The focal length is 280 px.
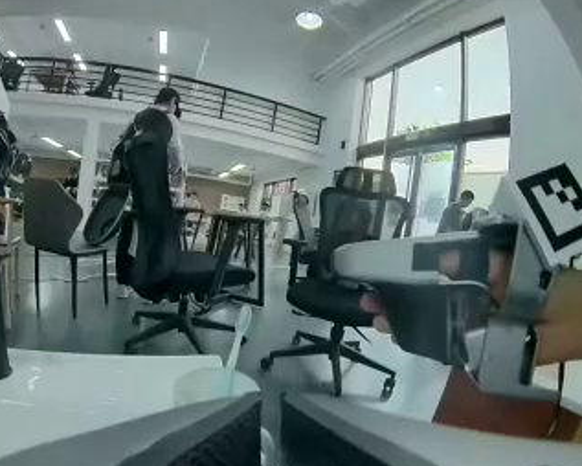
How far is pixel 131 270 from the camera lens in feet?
3.687

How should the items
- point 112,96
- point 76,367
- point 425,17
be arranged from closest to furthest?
1. point 76,367
2. point 425,17
3. point 112,96

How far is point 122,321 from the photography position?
1479 mm

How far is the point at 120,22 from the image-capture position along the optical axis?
5.216 m

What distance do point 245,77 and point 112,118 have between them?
330.8cm

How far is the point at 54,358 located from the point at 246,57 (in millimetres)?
7712

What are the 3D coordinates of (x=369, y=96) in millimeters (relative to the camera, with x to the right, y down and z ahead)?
(1871, -3232, 6192)

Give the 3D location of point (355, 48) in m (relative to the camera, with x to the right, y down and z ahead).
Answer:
(1.432, -4.037, 5.504)

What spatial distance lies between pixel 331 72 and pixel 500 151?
14.874 feet

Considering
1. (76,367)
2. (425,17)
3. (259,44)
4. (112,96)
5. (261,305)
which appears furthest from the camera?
(259,44)

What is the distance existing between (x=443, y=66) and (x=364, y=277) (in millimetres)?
6000

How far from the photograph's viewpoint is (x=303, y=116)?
7.102 metres

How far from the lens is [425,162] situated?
4763mm

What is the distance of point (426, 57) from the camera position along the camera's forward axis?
4839 millimetres

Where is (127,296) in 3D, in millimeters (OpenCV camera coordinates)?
(-1276, 484, 1924)

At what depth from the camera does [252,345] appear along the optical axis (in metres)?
1.577

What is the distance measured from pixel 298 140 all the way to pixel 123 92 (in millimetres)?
4257

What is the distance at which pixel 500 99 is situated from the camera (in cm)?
350.1

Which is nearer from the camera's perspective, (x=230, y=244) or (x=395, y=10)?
(x=230, y=244)

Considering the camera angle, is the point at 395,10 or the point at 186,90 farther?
the point at 186,90

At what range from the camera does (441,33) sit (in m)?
4.299

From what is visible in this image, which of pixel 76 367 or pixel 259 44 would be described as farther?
pixel 259 44

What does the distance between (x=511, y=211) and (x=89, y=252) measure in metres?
1.857
